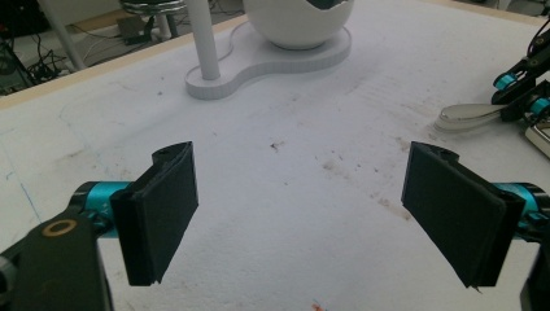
Less than 50 cm from the camera: is that where pixel [258, 197] is? Format: JSON Answer: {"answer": true}
Which is closer to the camera if you compare pixel [116, 290] and the strap located at [462, 117]? Format: JSON Answer: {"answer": "pixel [116, 290]"}
how much behind pixel [60, 105] is pixel [214, 17]
(Unit: cm) Format: JSON Answer: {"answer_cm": 194.3}
Work out how far pixel [122, 91] is from the camera's viewpoint. (Unit: cm) Format: JSON Answer: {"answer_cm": 32.2}
